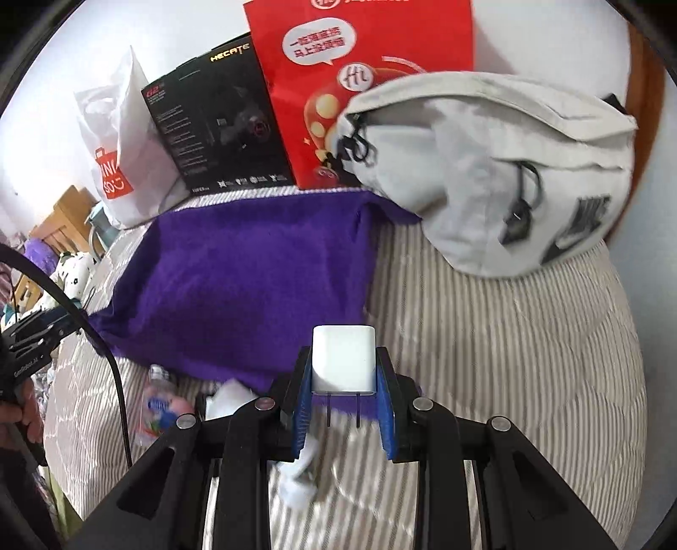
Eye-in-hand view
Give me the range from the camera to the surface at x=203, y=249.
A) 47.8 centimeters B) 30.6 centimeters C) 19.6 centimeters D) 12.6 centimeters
B)
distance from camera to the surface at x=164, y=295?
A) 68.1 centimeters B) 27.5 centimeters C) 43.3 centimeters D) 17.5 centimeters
B)
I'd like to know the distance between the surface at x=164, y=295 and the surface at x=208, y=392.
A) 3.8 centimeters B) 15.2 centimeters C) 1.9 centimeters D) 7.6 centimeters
B)
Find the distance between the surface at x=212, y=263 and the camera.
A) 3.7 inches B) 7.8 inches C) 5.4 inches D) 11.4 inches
D)
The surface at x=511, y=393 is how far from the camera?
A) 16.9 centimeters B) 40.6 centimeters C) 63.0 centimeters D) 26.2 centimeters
A)
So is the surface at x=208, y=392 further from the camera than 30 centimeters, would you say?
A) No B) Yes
A)
